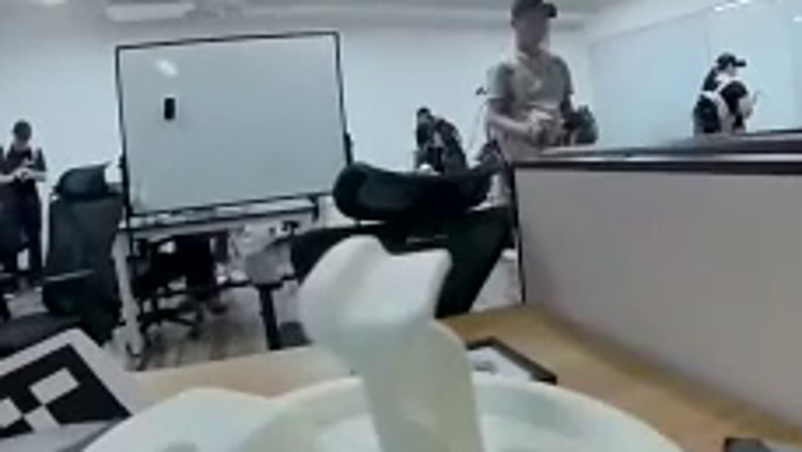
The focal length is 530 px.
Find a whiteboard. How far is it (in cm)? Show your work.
Location: (229, 120)
Edge pixels: (123, 131), (343, 111)
Apparent size = √((343 - 123)² + (131 - 111)²) = 221 px
True size ≈ 119.3 cm
Depth = focal length · true size / apparent size = 530 · 119.3 / 221 = 286.1 cm
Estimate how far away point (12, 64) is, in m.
4.981
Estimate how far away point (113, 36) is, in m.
5.326
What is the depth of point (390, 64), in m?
6.259
